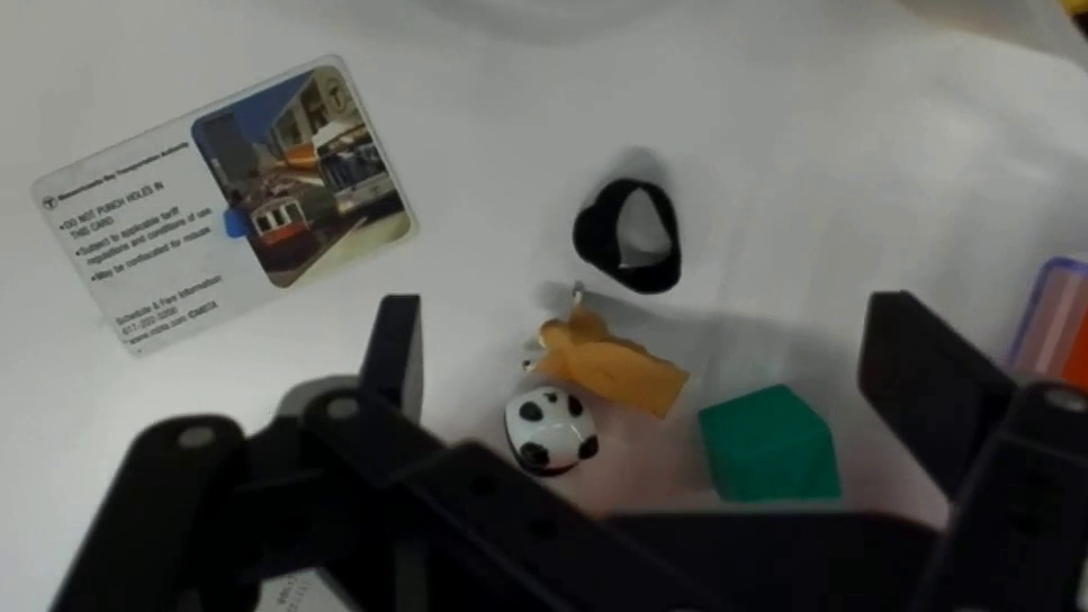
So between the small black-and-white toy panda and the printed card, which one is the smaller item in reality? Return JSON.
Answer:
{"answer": "small black-and-white toy panda"}
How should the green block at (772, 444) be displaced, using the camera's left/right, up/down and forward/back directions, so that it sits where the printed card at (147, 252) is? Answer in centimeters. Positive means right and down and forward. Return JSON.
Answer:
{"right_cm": -16.9, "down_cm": -5.4, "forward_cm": -1.2}
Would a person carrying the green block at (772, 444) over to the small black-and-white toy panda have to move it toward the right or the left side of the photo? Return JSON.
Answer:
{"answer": "left"}
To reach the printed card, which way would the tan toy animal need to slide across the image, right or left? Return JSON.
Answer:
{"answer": "left"}
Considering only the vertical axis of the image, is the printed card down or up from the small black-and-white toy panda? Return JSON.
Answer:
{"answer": "up"}
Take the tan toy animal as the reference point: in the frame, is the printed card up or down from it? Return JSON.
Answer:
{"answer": "up"}
